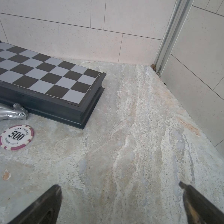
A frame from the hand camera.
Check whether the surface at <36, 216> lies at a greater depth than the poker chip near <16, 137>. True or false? false
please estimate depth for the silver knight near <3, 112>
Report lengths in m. 0.20 meters
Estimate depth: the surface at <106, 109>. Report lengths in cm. 26 centimeters
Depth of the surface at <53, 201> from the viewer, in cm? 8 centimeters
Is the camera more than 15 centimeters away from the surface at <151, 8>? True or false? true
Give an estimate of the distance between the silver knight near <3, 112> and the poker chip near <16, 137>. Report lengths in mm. 42 millimeters
